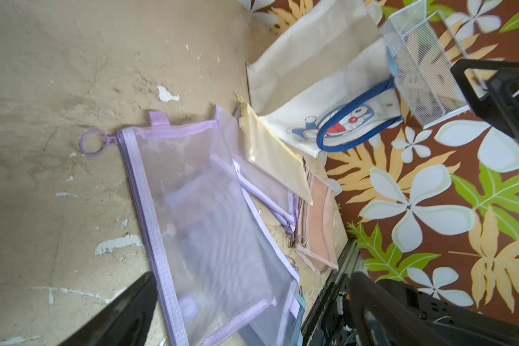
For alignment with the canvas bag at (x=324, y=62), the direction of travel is right.
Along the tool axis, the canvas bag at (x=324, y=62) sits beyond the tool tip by three hundred eighteen millimetres.
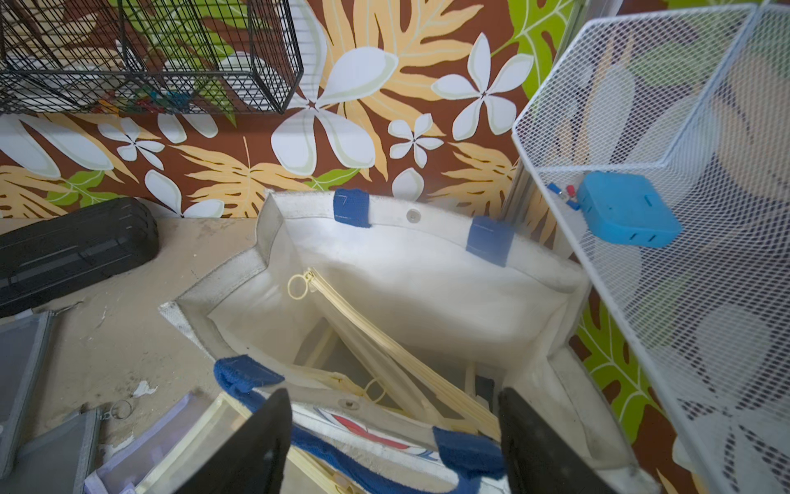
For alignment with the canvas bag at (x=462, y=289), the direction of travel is right.
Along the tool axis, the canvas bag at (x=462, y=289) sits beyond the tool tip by one hundred eighty-one millimetres.
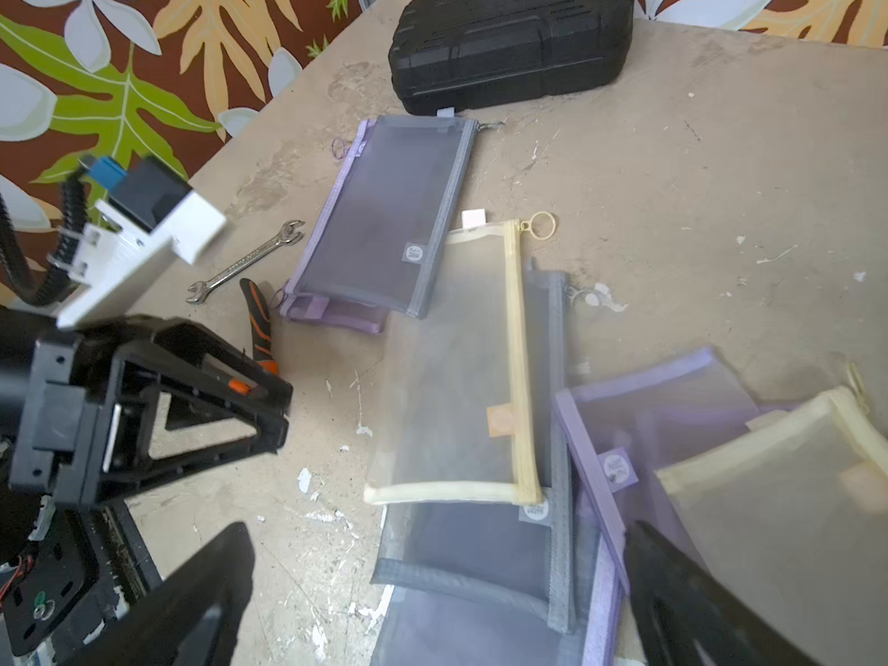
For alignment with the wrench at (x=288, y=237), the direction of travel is left.
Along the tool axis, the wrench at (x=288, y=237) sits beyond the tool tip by three hundred sixty-one millimetres.
